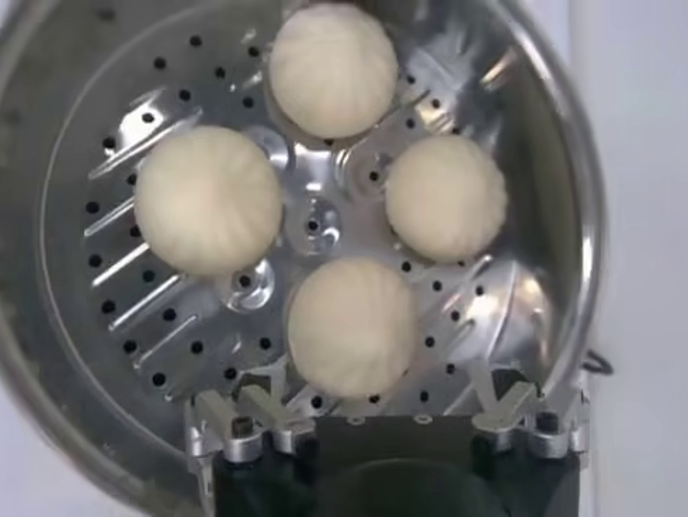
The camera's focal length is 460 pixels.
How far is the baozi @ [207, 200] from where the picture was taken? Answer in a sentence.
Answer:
The depth of the baozi @ [207, 200] is 22.0 centimetres.
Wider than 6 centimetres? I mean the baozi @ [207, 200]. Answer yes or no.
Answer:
Yes.
